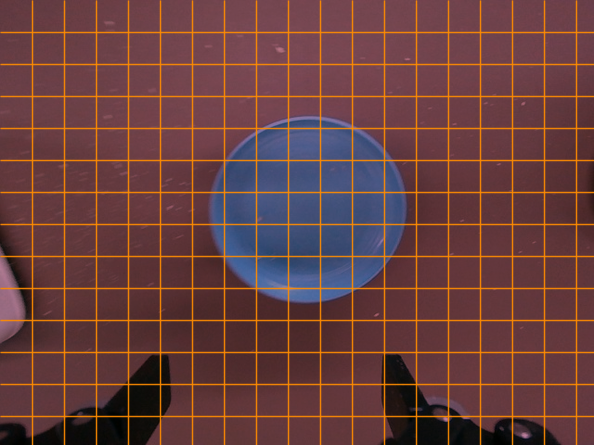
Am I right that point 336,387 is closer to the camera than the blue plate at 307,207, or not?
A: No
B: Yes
A: No
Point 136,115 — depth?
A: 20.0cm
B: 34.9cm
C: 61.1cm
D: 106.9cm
B: 34.9cm
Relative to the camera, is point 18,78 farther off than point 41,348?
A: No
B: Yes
A: No
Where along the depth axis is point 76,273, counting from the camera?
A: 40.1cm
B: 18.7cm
A: 40.1cm
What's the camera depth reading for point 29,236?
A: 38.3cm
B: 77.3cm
A: 38.3cm
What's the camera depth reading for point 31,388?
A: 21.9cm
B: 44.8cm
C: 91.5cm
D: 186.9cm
B: 44.8cm
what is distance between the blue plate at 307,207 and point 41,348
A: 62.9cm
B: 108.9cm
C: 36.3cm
C: 36.3cm
